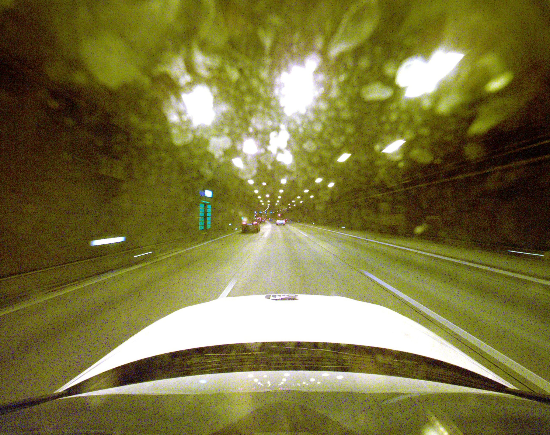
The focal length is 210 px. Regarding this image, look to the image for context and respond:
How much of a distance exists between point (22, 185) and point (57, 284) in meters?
2.57

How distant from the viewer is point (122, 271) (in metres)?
6.11

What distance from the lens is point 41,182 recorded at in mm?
5427

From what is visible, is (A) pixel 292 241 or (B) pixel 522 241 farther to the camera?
(A) pixel 292 241

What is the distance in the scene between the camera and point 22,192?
500cm

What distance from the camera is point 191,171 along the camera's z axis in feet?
46.5

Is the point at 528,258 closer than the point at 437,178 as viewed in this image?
Yes

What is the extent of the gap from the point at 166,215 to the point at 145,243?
7.07 ft

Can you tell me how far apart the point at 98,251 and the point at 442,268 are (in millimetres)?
11146

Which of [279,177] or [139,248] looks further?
[279,177]

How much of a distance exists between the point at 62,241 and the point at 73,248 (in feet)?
1.44

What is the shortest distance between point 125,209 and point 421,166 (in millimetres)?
16133

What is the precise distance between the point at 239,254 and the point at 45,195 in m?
5.91

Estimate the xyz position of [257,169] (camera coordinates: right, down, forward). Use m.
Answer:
(-1.67, -3.50, 15.68)

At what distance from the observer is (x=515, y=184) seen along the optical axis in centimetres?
856

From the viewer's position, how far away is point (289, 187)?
23.9m

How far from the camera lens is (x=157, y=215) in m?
10.7

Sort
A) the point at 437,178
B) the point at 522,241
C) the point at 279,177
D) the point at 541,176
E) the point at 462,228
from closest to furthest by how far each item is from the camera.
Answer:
the point at 541,176
the point at 522,241
the point at 462,228
the point at 437,178
the point at 279,177

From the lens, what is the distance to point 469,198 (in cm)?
1060

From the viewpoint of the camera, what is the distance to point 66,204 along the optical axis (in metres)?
6.08

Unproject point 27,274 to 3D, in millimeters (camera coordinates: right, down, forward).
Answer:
(-6297, 1442, 5156)

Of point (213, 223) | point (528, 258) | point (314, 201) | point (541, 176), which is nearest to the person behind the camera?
point (528, 258)

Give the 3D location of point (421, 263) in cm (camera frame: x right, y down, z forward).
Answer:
(454, 149, 655)
